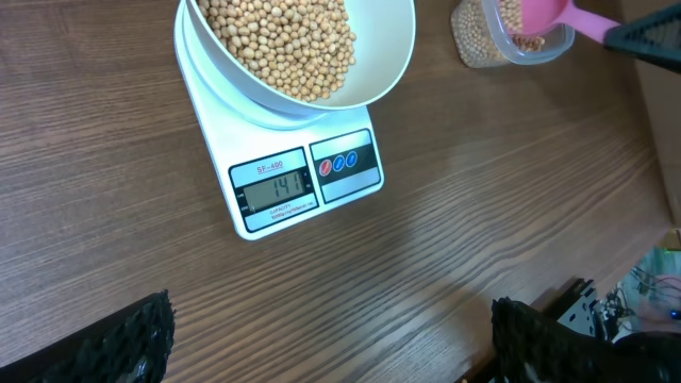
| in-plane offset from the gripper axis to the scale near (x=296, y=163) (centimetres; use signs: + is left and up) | +3.8, -3.5 |
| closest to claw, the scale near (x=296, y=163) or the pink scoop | scale |
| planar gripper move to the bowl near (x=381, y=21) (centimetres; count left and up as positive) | -3.3, +7.4 |
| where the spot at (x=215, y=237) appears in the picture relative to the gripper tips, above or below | above |
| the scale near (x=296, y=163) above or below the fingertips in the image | above |
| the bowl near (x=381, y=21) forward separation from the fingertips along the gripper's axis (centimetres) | 24.8 |
